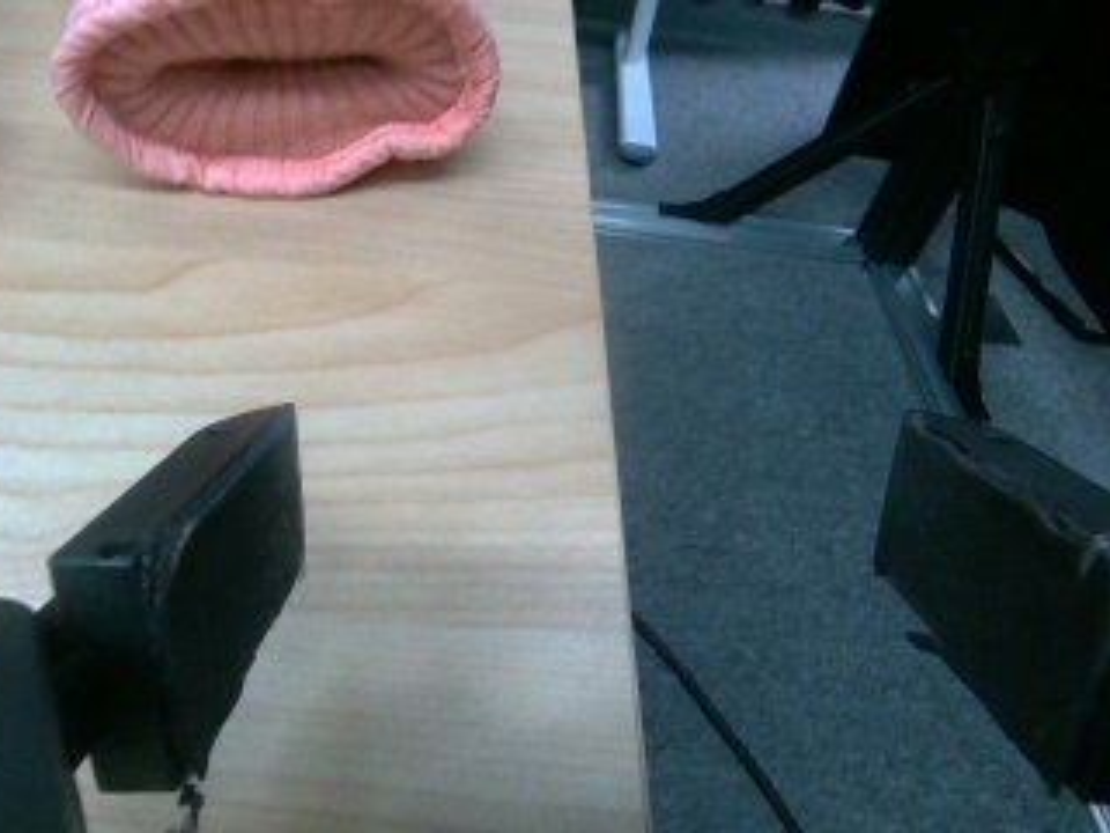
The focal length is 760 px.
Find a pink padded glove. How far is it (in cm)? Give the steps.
Position in the image: (254, 95)
Edge pixels: (60, 98), (490, 98)
Size in the image = 490 - 60 = 430 px
Physical size ~ 9.6 cm
Depth = focal length * physical size / size in the image = 760 * 9.6 / 430 = 17.0 cm
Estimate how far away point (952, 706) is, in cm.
77.8
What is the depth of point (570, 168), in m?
0.216
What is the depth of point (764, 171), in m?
1.206
